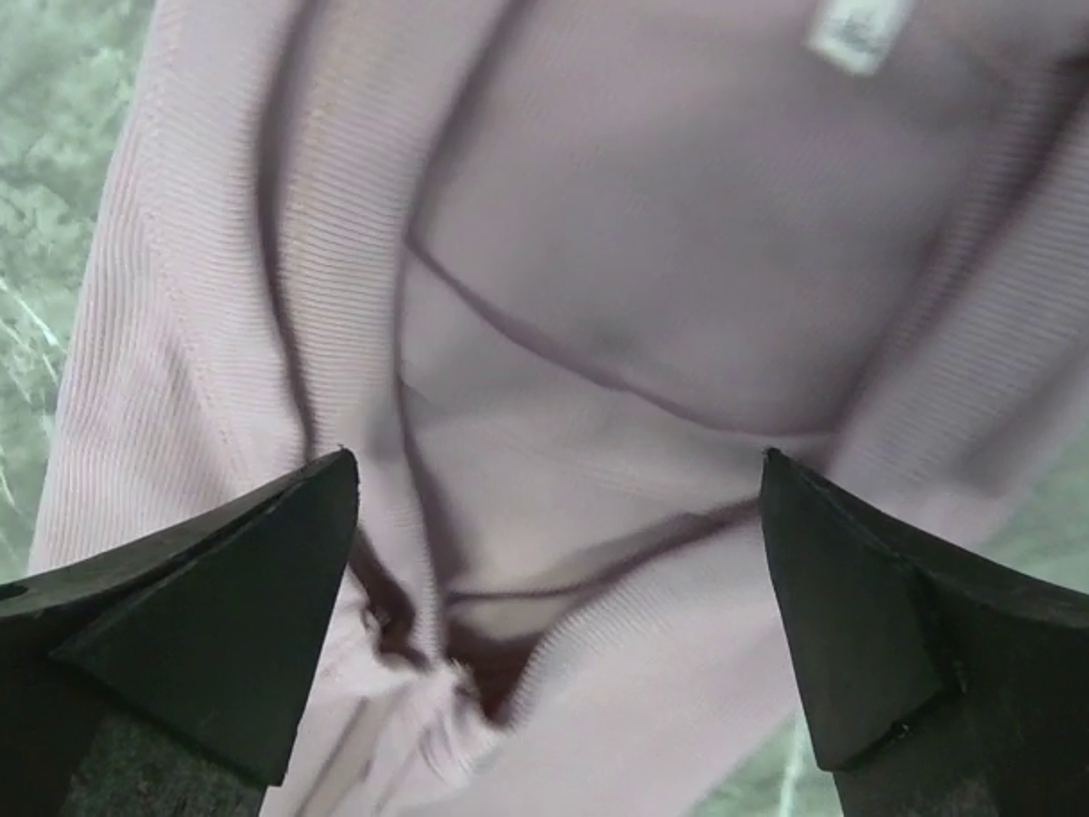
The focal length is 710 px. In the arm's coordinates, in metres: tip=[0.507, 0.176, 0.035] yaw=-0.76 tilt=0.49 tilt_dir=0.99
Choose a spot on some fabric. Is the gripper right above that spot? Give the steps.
Fabric: at (552, 235)
Spot straight below the gripper: (563, 440)
Gap right in the image ≈ -0.001 m
Gap up in the image ≈ 0.047 m
Image right, in the arm's axes = (cos(yaw), sin(yaw)) = (cos(-0.76), sin(-0.76)) = (0.725, -0.689)
Image up, in the arm's axes = (-sin(yaw), cos(yaw)) = (0.689, 0.725)
Move = gap right × image right + gap up × image up = -0.001 × (0.725, -0.689) + 0.047 × (0.689, 0.725) = (0.032, 0.035) m
Goal = tip + move = (0.507, 0.176) + (0.032, 0.035) = (0.539, 0.211) m
Length of the move = √(0.032² + 0.035²) = 0.047 m
Lined up (within 0.02 m)? 0.047 ≥ 0.02, so no
